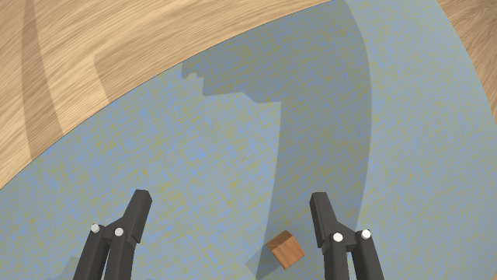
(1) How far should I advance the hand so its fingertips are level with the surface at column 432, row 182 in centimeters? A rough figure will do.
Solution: 10 centimeters
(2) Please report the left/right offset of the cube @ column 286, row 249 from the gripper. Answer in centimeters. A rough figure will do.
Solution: Right 5 centimeters
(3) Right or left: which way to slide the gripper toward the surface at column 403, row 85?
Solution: Right
